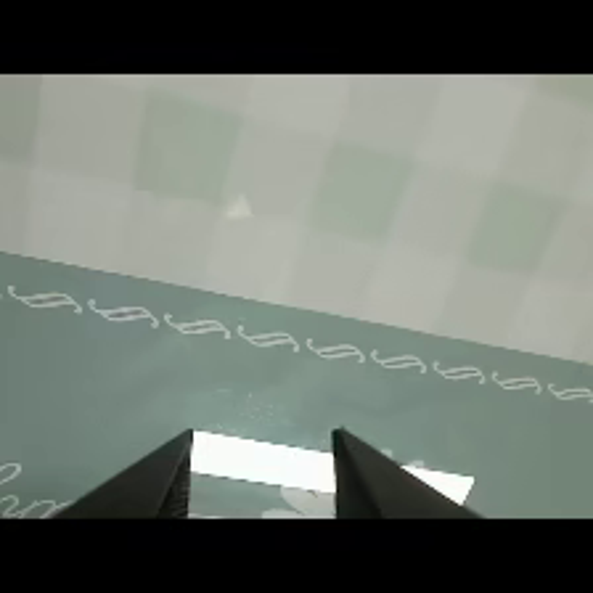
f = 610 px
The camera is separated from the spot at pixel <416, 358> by 33 cm.
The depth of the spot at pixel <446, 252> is 30 cm.
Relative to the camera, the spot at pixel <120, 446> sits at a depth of 33 cm.
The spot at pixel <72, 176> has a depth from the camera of 26 cm.
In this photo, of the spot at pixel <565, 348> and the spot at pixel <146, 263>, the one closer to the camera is the spot at pixel <146, 263>.
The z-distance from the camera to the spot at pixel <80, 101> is 25 cm.
